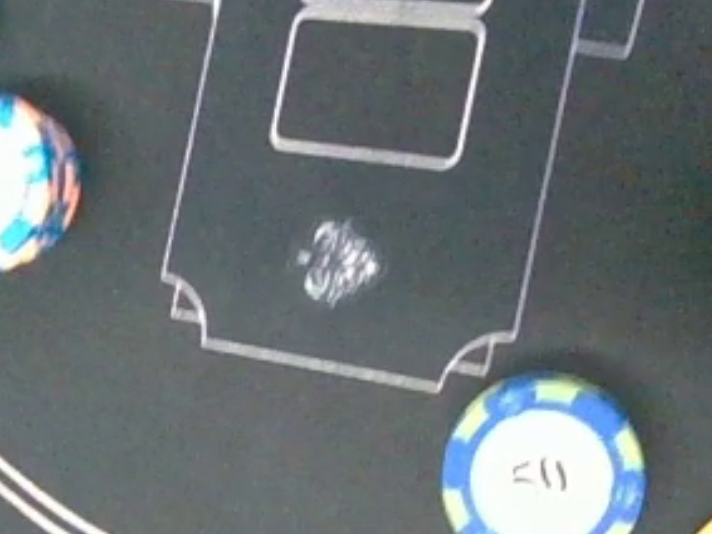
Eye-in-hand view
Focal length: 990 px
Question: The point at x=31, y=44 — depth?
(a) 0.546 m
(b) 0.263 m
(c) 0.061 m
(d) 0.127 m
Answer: b

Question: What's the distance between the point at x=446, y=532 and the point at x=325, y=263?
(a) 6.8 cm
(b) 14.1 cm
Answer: a

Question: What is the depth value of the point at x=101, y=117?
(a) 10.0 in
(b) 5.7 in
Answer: a

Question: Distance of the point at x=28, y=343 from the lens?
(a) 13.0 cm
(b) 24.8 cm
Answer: b

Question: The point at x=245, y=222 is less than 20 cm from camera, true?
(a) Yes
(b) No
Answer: b

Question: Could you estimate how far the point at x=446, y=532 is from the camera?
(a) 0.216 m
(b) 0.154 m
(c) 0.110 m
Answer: a

